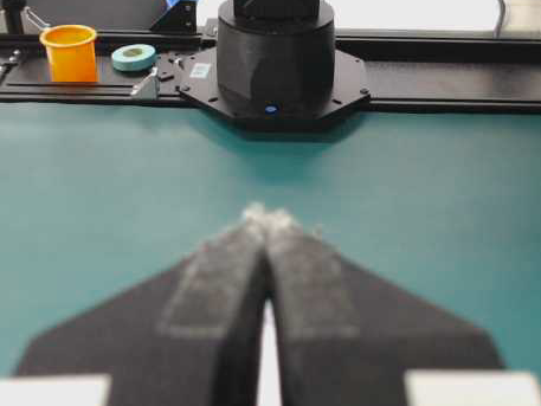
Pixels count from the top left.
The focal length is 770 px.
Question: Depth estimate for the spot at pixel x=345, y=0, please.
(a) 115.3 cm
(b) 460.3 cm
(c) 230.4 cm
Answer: (a)

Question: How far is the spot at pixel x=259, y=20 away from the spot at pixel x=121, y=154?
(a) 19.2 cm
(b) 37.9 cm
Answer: (a)

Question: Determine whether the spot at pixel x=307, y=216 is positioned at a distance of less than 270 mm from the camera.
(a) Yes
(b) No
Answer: (b)

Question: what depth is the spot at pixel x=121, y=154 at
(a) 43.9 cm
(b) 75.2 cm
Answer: (b)

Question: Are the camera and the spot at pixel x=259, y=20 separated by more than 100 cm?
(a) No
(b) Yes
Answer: (a)

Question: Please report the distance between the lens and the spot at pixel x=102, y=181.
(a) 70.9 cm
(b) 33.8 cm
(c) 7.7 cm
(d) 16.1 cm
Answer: (a)

